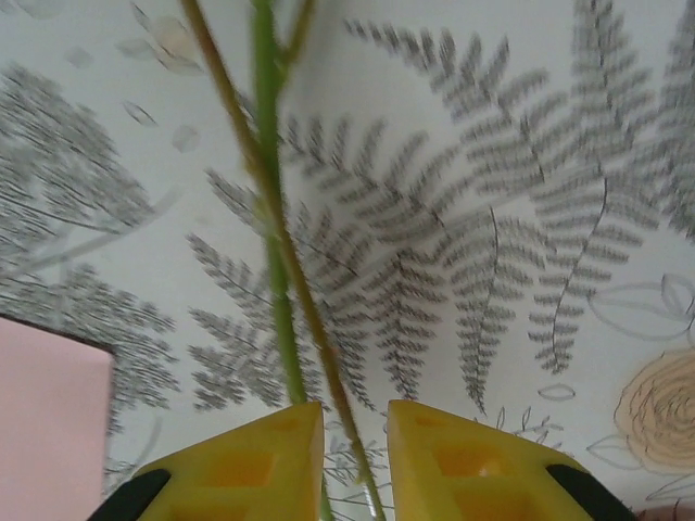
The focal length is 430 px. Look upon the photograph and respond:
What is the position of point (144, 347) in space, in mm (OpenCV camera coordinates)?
(-60, 25, 122)

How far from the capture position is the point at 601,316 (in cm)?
10.6

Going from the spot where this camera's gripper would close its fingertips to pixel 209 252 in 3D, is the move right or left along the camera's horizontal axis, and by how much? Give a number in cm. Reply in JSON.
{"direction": "left", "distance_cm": 3.8}

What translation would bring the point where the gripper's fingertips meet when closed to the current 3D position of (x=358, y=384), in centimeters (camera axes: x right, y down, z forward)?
(0.1, -0.1, 2.6)

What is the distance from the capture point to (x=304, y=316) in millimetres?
114

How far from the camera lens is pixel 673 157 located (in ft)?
0.305

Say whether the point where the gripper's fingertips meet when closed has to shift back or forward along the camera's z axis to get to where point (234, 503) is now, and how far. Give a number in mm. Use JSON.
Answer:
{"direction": "back", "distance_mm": 35}

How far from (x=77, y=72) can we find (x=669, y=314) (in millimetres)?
155

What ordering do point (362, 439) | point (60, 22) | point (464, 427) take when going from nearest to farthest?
point (464, 427) → point (60, 22) → point (362, 439)

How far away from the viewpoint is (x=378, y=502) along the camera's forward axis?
131mm

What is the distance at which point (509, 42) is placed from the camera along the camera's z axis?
89mm

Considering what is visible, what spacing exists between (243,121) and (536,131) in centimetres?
6.7

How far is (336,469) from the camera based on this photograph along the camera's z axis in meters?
0.129

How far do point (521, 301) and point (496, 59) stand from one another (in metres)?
0.057

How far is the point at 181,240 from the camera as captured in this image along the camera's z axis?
111 mm

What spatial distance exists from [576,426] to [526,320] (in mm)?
36

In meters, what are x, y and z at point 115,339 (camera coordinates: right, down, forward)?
(-0.068, 0.023, 0.123)

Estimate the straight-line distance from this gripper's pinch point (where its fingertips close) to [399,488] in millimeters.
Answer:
18

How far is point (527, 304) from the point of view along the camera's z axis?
0.350ft

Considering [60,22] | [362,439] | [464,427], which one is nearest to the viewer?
[464,427]

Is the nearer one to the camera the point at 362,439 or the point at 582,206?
the point at 582,206

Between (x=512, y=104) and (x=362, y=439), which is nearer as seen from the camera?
(x=512, y=104)

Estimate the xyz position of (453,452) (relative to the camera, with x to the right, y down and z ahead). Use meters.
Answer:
(0.017, 0.033, 0.071)

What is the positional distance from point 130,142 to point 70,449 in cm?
10.5

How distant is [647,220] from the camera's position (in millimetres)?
97

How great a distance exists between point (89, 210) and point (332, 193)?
0.213 feet

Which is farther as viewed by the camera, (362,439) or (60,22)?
(362,439)
